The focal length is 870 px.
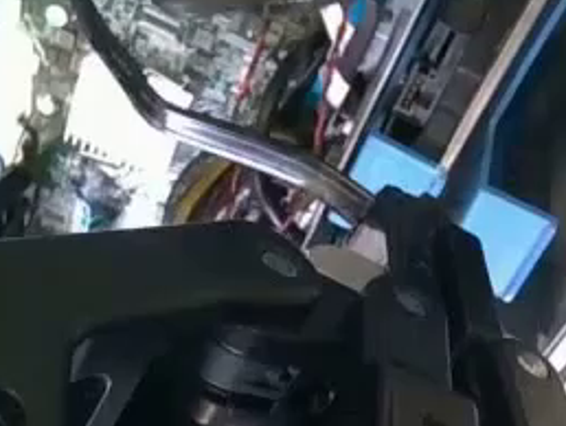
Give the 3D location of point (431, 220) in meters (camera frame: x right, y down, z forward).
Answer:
(0.027, 0.001, 0.156)

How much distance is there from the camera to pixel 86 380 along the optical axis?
9.5 cm

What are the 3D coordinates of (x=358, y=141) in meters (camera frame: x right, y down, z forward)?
(0.019, -0.017, 0.211)

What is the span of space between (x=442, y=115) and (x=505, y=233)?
3.3 centimetres

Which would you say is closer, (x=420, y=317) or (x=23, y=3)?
(x=420, y=317)

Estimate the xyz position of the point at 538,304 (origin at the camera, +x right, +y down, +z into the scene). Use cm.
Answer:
(7.0, 2.5, 23.2)

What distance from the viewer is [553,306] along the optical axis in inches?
8.80

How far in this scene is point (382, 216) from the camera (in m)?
0.15

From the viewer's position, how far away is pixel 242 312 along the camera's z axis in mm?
105

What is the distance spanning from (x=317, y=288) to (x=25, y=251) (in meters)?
0.04

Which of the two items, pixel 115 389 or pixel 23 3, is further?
pixel 23 3

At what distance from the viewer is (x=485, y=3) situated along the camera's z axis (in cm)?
18.6

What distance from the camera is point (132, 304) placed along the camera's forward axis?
0.309ft

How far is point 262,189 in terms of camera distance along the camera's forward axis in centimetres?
30.9

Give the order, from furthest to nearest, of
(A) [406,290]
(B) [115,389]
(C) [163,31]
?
(C) [163,31] > (A) [406,290] > (B) [115,389]

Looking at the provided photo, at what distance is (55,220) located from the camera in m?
0.42

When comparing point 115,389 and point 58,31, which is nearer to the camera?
point 115,389

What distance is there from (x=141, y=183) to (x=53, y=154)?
0.04 meters

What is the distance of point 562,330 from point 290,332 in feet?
0.40

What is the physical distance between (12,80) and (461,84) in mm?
244

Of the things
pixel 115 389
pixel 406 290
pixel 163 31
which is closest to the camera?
pixel 115 389

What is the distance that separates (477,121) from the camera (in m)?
0.20
